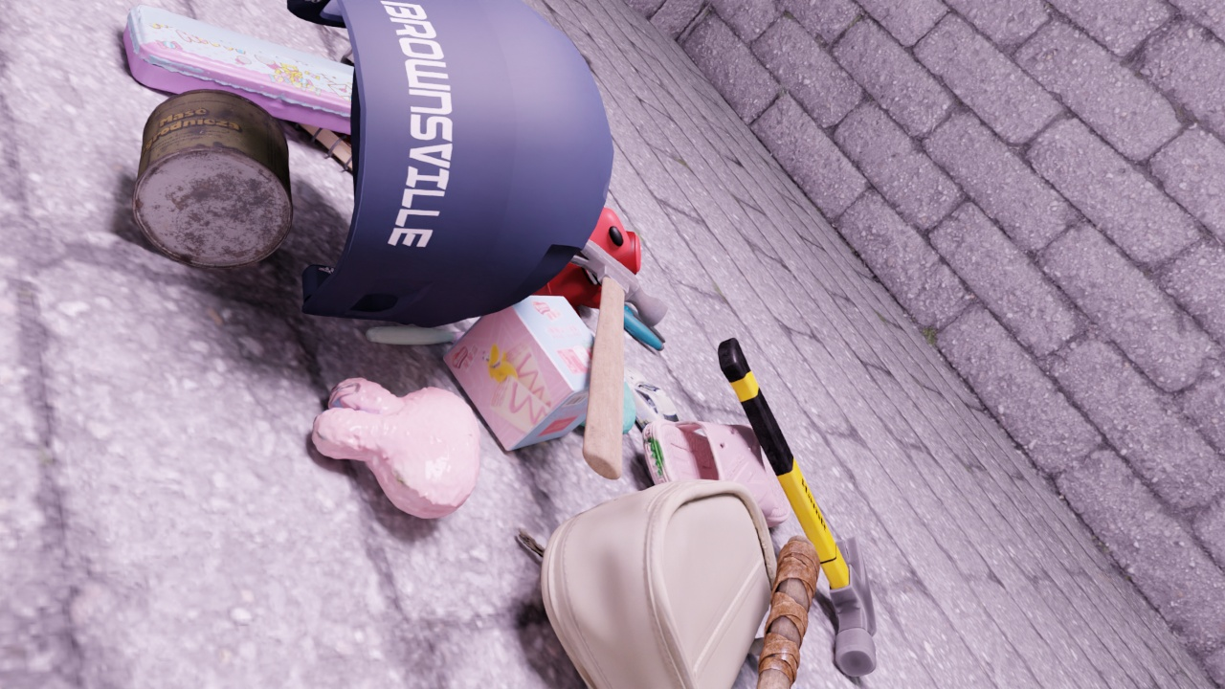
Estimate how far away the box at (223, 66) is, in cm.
73.1
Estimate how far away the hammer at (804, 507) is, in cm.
82.7
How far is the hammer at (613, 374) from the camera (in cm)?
69.5
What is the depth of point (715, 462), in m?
0.79
